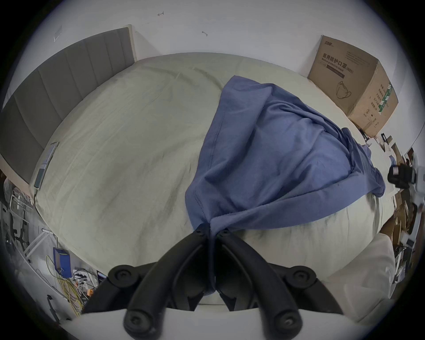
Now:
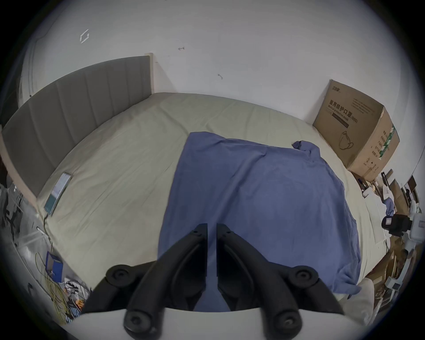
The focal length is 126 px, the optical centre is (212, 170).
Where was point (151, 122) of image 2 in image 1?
[136, 76]
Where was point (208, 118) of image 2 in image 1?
[195, 64]
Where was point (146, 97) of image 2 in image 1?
[129, 65]
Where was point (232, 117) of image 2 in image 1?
[221, 63]
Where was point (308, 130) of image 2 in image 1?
[303, 79]
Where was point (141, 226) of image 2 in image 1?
[123, 154]
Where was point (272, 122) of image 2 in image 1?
[264, 68]
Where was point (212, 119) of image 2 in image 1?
[200, 65]
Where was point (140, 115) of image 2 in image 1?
[124, 76]
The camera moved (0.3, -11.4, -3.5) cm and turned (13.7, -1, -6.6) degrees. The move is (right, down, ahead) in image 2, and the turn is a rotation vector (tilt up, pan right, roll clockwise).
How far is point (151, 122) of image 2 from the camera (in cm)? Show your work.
Match in image 1: (136, 76)
Lens distortion: too large to triangulate
Depth by eye ≈ 49.8 cm
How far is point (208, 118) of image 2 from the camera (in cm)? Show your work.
Match in image 1: (195, 64)
Lens distortion: too large to triangulate
Depth by eye ≈ 56.5 cm
